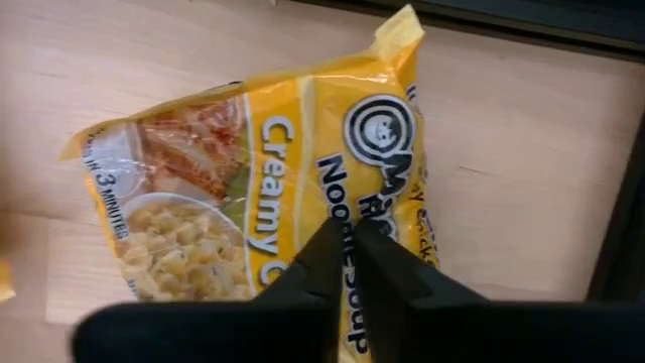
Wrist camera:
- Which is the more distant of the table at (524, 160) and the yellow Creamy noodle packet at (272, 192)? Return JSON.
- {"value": "table"}
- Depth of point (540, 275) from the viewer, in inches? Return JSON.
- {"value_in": 5.5}
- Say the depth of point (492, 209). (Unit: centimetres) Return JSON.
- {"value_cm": 13.5}
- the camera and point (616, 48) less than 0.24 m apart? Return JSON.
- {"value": true}
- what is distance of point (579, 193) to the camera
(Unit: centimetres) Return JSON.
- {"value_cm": 13.4}
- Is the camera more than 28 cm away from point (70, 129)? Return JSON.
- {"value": false}
